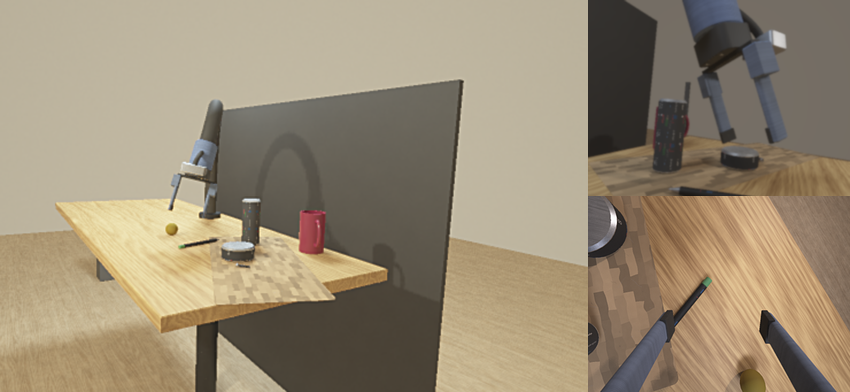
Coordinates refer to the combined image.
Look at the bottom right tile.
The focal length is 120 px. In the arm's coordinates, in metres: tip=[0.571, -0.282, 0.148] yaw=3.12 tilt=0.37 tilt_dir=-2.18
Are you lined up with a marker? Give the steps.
Marker: pixel (691, 300)
Where the gripper would land: (705, 305)
Error right in the picture ≈ -0.022 m
Error up in the picture ≈ 0.011 m
Picture right, in the arm's axes = (cos(yaw), sin(yaw)) = (cos(3.12), sin(3.12)) = (-1.000, 0.022)
Picture up, in the arm's axes = (-sin(yaw), cos(yaw)) = (-0.022, -1.000)
Move = error right × picture right + error up × picture up = -0.022 × (-1.000, 0.022) + 0.011 × (-0.022, -1.000) = (0.022, -0.011) m
New position = tip + move = (0.571, -0.282) + (0.022, -0.011) = (0.593, -0.293) m
Length of the move = √(0.022² + (-0.011)²) = 0.025 m
Lined up (within 0.02 m)? 0.025 ≥ 0.02, so no
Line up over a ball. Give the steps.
Ball: pixel (752, 381)
Where the gripper would land: (705, 305)
Error right in the picture ≈ 0.065 m
Error up in the picture ≈ -0.113 m
Picture right, in the arm's axes = (cos(yaw), sin(yaw)) = (cos(3.12), sin(3.12)) = (-1.000, 0.022)
Picture up, in the arm's axes = (-sin(yaw), cos(yaw)) = (-0.022, -1.000)
Move = error right × picture right + error up × picture up = 0.065 × (-1.000, 0.022) + (-0.113) × (-0.022, -1.000) = (-0.063, 0.114) m
New position = tip + move = (0.571, -0.282) + (-0.063, 0.114) = (0.508, -0.168) m
Length of the move = √((-0.063)² + 0.114²) = 0.130 m
Lined up before the move (within 0.02 m)? 0.130 ≥ 0.02, so no
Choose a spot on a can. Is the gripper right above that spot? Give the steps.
Can: pixel (592, 223)
Where the gripper would land: (705, 305)
Error right in the picture ≈ -0.141 m
Error up in the picture ≈ 0.111 m
Picture right, in the arm's axes = (cos(yaw), sin(yaw)) = (cos(3.12), sin(3.12)) = (-1.000, 0.022)
Picture up, in the arm's axes = (-sin(yaw), cos(yaw)) = (-0.022, -1.000)
Move = error right × picture right + error up × picture up = -0.141 × (-1.000, 0.022) + 0.111 × (-0.022, -1.000) = (0.139, -0.114) m
New position = tip + move = (0.571, -0.282) + (0.139, -0.114) = (0.710, -0.396) m
Length of the move = √(0.139² + (-0.114)²) = 0.180 m
Lined up (within 0.02 m)? 0.180 ≥ 0.02, so no
